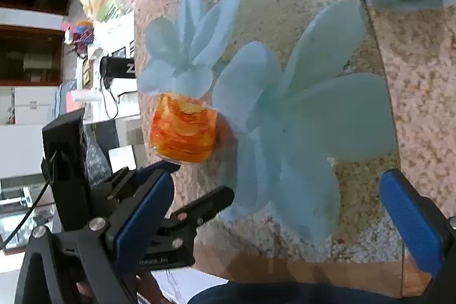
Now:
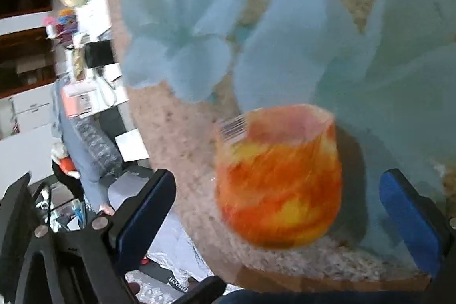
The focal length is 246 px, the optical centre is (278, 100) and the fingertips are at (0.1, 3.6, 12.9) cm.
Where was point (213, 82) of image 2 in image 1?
[201, 95]
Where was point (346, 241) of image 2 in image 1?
[271, 217]
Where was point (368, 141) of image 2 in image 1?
[283, 139]
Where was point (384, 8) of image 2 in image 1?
[297, 57]
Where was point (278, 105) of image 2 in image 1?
[235, 112]
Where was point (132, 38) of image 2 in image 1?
[150, 59]
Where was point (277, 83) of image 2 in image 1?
[236, 99]
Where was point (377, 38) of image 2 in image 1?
[291, 74]
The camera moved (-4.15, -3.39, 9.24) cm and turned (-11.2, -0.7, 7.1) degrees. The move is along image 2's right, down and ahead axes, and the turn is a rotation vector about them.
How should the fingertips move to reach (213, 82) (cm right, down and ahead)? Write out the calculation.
Match in image 1: (201, 95)
Lens distortion: small
Corrected for the turn = (201, 95) rotated by (11.2, 0.7, -7.1) degrees = (200, 56)
Shift in y = 56 - 82 = -26 px
Pixels from centre = 56 - 100 = -44 px
Depth = (focal length · move down - pixels from centre · move ahead) / shift = (246 · (-3.39) - (-44) · 9.24) / (-26) = (-833.94 - (-406.56)) / (-26) = -427.38 / (-26) = 16.4 cm
Right of the camera = (x - centre x) · depth / focal length = (213 - 278) · 16.4 / 246 = -4.3 cm
Down from the camera = (y - centre y) · depth / focal length = (82 - 100) · 16.4 / 246 = -1.2 cm
From the fingertips = (right, down, depth) - fingertips = (-4.3, -1.2, 16.4) - (0.1, 3.6, 12.9) = (-4.4, -4.8, 3.5) cm
Between the fingers? no
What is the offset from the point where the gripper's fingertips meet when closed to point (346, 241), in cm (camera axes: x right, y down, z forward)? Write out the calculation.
Match in image 1: (271, 217)
Lens distortion: too large to triangulate
Depth by eye ≈ 15.7 cm
Right of the camera ≈ 5.1 cm
Down from the camera ≈ 10.6 cm
From the fingertips = (right, down, depth) - fingertips = (5.1, 10.6, 15.7) - (0.1, 3.6, 12.9) = (5.0, 7.0, 2.8) cm
Between the fingers? no
